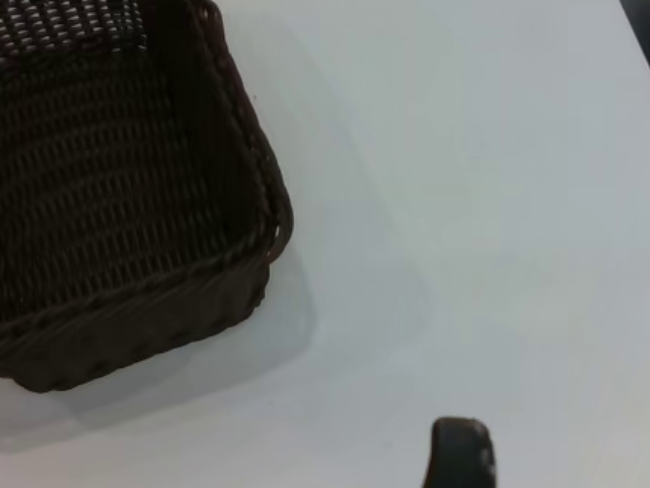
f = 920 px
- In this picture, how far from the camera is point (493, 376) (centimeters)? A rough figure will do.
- The camera is 52 centimeters from point (493, 376).
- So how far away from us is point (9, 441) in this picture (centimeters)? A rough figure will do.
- 51 centimeters from the camera.
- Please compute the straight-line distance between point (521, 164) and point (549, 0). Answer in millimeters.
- Roughly 158 millimeters.
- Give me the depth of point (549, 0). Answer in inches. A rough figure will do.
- 27 inches, roughly.
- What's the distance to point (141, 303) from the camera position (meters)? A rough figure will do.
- Depth: 0.44 meters.
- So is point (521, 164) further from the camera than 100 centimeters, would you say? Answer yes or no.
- No
